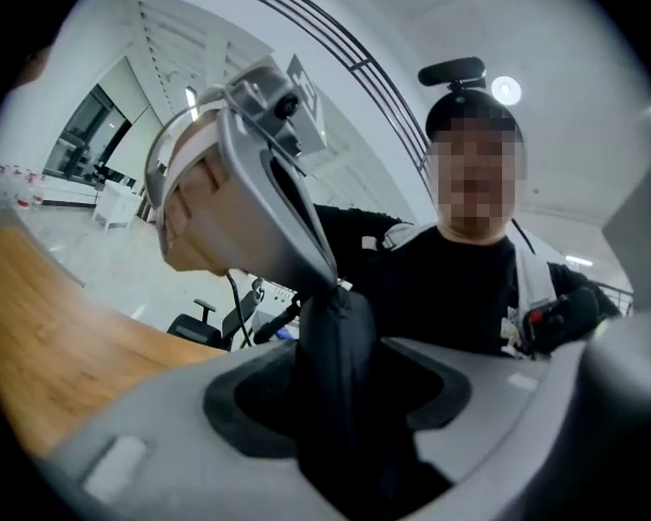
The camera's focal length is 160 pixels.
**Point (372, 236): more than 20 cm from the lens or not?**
yes

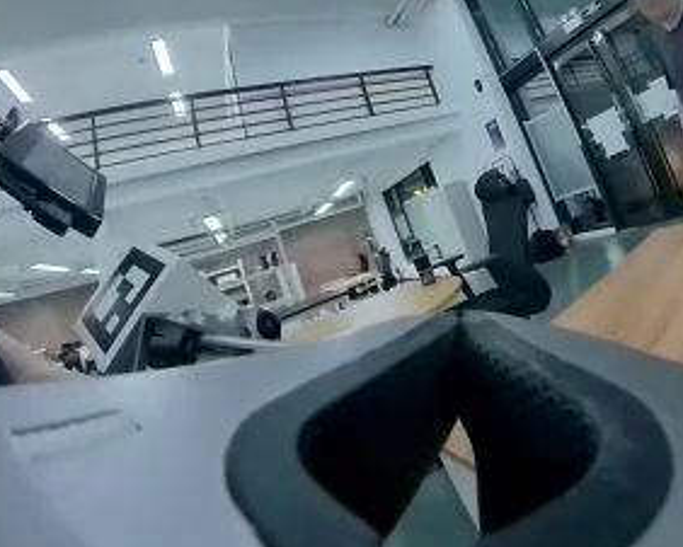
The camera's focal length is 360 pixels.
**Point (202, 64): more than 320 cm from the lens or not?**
yes

